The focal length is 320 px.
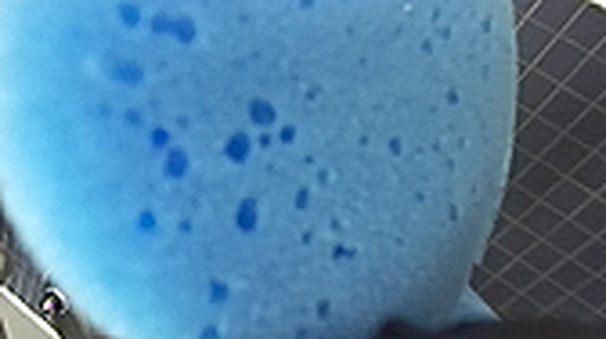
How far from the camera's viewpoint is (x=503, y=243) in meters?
0.569

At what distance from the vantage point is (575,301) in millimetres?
552

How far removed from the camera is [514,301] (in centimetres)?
59.4

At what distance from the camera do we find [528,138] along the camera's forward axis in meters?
0.503

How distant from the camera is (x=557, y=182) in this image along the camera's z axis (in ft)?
1.676

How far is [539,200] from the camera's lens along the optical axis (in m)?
0.528

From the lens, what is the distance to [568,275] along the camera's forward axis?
21.56 inches

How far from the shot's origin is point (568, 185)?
507 mm
